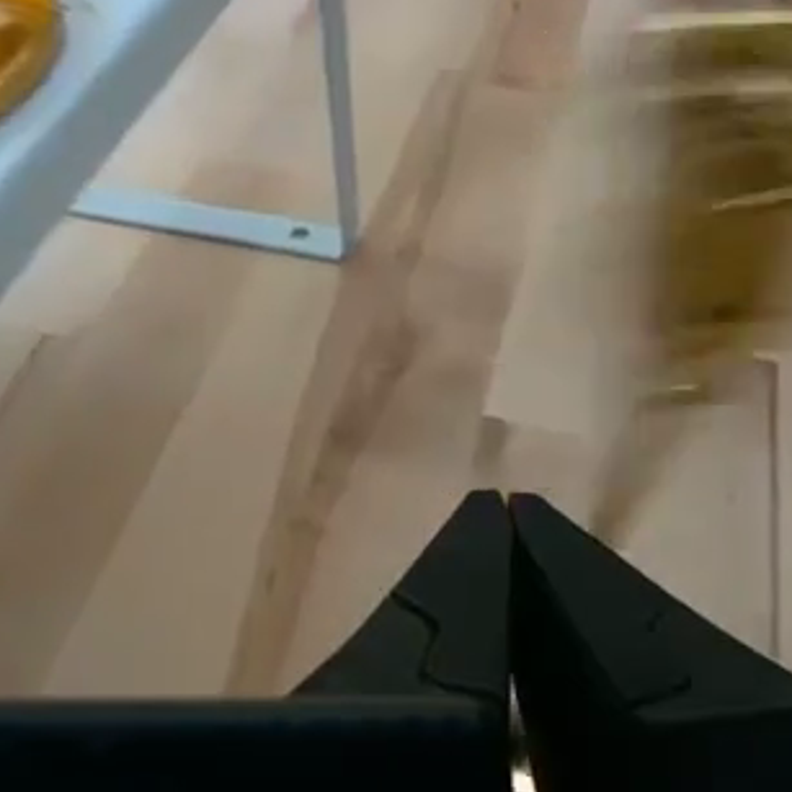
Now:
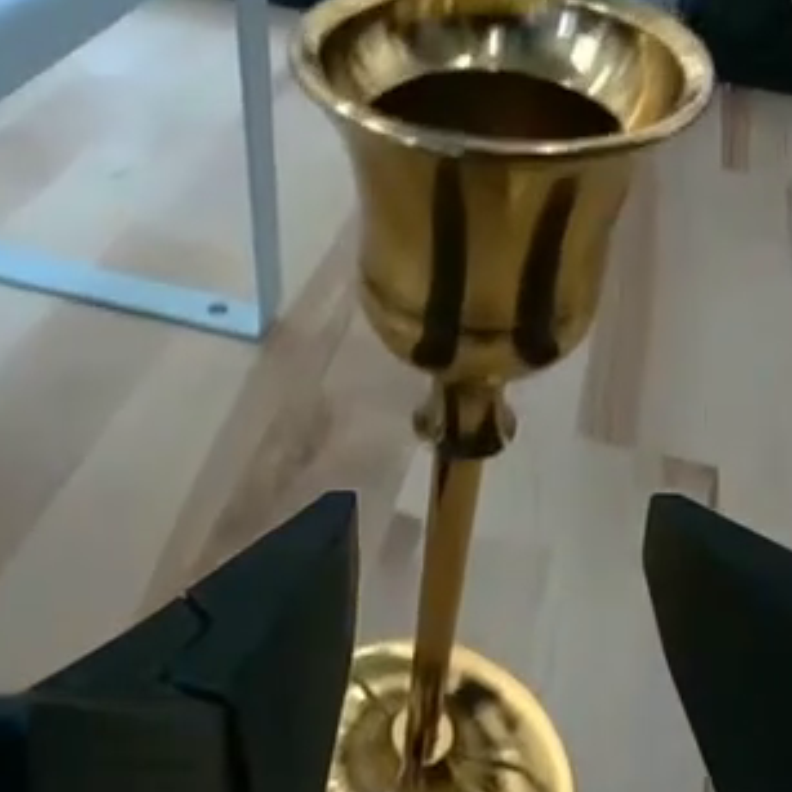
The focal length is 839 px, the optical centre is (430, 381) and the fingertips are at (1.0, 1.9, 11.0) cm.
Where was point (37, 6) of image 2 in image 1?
[178, 2]
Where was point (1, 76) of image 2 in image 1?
[162, 77]
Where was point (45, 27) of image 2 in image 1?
[185, 18]
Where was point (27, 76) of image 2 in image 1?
[175, 64]
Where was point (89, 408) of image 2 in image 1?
[193, 337]
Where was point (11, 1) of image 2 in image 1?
[159, 2]
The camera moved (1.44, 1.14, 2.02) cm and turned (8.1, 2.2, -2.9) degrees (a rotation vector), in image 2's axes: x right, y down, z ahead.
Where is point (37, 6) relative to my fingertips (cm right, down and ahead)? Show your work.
In image 1: (178, 2)
Lens distortion: small
Without the rotation = (178, 2) rotated by (-8.1, -2.2, 2.9) degrees = (173, 121)
Parallax in x = 173 - 37 = 136 px
Pixels from centre = 173 - 430 = -257 px
Depth = (focal length * move right - pixels from centre * move ahead) / parallax = (839 * 1.44 - (-257) * 2.02) / 136 = (1208.16 - (-519.14)) / 136 = 1727.3 / 136 = 12.7 cm
Right of the camera = (x - centre x) * depth / focal length = (37 - 430) * 12.7 / 839 = -5.9 cm
Down from the camera = (y - centre y) * depth / focal length = (6 - 381) * 12.7 / 839 = -5.7 cm
From the fingertips = (right, down, depth) - fingertips = (-5.9, -5.7, 12.7) - (1.0, 1.9, 11.0) = (-6.9, -7.6, 1.7) cm
Between the fingers? no
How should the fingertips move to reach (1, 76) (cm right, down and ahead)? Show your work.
In image 1: (162, 77)
Lens distortion: small
Without the rotation = (162, 77) rotated by (-8.1, -2.2, 2.9) degrees = (150, 189)
Parallax in x = 150 - 1 = 149 px
Pixels from centre = 150 - 430 = -280 px
Depth = (focal length * move right - pixels from centre * move ahead) / parallax = (839 * 1.44 - (-280) * 2.02) / 149 = (1208.16 - (-565.6)) / 149 = 1773.76 / 149 = 11.9 cm
Right of the camera = (x - centre x) * depth / focal length = (1 - 430) * 11.9 / 839 = -6.1 cm
Down from the camera = (y - centre y) * depth / focal length = (76 - 381) * 11.9 / 839 = -4.3 cm
From the fingertips = (right, down, depth) - fingertips = (-6.1, -4.3, 11.9) - (1.0, 1.9, 11.0) = (-7.1, -6.2, 0.9) cm
Between the fingers? no
